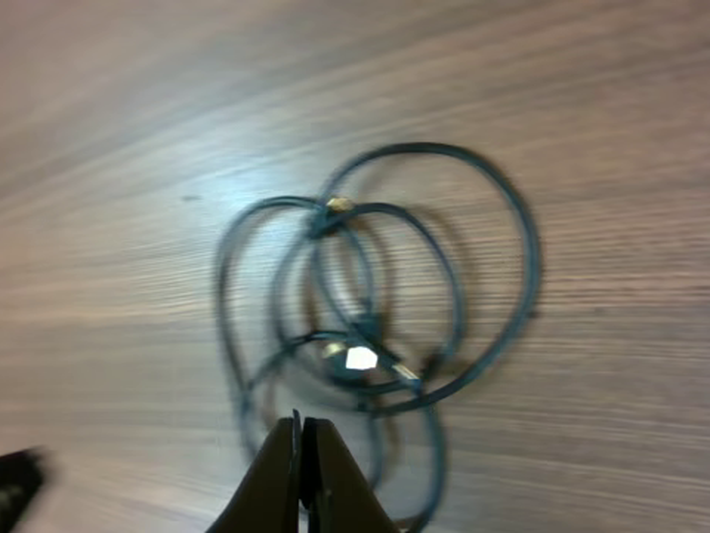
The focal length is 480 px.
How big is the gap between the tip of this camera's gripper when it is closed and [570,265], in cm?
20.3

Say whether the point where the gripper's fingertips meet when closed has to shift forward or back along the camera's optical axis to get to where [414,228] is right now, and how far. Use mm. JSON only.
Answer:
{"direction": "forward", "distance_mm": 190}

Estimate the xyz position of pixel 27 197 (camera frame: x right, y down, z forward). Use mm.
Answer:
(-310, -65, 423)

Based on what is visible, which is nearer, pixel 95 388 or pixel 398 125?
pixel 398 125

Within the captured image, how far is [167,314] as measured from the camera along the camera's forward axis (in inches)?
14.15

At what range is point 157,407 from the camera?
1.204 ft

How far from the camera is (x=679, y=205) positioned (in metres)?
0.237

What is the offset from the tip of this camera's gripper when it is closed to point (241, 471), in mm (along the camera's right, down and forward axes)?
(-72, 113, 244)

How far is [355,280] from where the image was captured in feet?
0.984

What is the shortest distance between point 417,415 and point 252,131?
8.41 inches

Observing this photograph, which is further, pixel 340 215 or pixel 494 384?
pixel 340 215

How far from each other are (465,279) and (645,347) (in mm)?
90

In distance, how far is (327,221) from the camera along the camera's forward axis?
0.302 meters

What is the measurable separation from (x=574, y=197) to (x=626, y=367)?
0.087 m

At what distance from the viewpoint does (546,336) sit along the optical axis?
26.1 cm

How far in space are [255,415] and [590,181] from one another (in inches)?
9.89

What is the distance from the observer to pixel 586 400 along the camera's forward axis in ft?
0.837

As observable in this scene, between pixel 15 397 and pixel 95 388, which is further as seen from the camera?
pixel 15 397

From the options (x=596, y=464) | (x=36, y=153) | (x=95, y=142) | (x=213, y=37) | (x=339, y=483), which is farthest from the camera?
(x=36, y=153)

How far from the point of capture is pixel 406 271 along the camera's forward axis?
0.943 ft

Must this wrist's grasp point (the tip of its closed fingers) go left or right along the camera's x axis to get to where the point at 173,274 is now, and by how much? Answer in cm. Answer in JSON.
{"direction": "left", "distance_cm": 12.9}

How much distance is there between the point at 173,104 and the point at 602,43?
0.279 metres

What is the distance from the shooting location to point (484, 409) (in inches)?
10.78

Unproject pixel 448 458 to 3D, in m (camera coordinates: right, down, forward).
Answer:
(0.053, 0.110, 0.282)

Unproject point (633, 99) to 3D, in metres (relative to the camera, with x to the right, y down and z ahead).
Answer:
(0.133, -0.080, 0.243)

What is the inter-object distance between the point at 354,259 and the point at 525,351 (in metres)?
0.109

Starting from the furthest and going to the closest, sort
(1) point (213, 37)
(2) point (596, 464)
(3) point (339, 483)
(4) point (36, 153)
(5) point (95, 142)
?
(4) point (36, 153) → (5) point (95, 142) → (1) point (213, 37) → (2) point (596, 464) → (3) point (339, 483)
